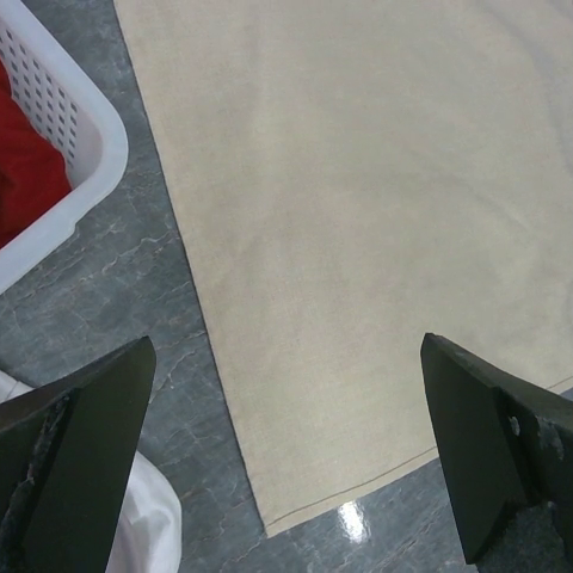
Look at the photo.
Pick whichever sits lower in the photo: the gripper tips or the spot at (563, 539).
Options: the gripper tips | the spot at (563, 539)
the spot at (563, 539)
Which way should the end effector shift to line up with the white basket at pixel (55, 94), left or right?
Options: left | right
left
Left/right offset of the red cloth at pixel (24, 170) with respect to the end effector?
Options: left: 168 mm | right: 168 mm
left: 168 mm
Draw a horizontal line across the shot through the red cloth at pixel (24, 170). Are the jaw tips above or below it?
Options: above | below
below
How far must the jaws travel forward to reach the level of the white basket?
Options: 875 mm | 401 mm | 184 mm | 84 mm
184 mm
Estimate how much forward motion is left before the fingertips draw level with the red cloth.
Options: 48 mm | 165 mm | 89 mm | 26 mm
165 mm
